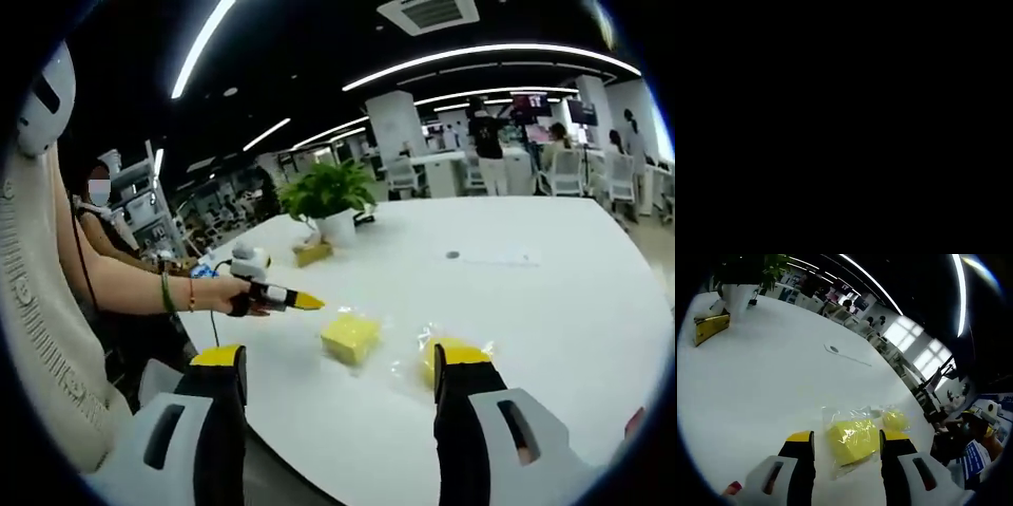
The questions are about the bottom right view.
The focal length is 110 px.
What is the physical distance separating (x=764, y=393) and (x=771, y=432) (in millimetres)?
72

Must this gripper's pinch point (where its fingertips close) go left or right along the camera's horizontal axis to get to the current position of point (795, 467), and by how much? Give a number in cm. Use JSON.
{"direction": "left", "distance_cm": 2.9}

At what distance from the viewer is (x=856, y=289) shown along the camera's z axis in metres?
4.988

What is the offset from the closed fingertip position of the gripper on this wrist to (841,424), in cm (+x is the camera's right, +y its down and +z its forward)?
(-0.5, 2.0, 4.4)

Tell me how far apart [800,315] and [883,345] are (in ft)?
16.070

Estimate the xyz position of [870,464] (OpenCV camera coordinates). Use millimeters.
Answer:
(47, 171, 175)

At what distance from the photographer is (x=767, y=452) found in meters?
0.095

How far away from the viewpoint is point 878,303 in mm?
5684

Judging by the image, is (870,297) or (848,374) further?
(870,297)

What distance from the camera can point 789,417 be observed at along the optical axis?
159 millimetres

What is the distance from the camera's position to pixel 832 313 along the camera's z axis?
2353 mm

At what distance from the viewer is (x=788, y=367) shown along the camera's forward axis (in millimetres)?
231

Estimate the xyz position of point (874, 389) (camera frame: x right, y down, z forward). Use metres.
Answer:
(0.106, 0.035, 0.421)

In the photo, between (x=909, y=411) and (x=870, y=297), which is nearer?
(x=909, y=411)

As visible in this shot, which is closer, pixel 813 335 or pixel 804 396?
pixel 804 396

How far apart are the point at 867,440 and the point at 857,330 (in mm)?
3215

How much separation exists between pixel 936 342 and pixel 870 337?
312.1 cm

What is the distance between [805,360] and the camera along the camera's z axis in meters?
0.290

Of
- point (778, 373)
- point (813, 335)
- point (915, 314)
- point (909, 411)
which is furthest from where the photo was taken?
point (915, 314)

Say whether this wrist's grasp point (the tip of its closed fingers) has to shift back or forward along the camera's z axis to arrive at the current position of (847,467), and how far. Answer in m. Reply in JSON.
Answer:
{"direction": "forward", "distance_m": 0.023}

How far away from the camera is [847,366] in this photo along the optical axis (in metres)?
0.412

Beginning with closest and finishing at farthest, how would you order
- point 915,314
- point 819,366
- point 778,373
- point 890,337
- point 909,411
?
1. point 778,373
2. point 819,366
3. point 909,411
4. point 915,314
5. point 890,337

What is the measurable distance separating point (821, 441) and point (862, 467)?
0.095 metres

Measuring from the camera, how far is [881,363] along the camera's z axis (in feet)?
2.655

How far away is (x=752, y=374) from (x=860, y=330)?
3198 mm

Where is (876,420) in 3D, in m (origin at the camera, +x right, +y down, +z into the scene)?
(0.081, 0.113, 0.289)

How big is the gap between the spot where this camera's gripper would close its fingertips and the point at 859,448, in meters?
0.064
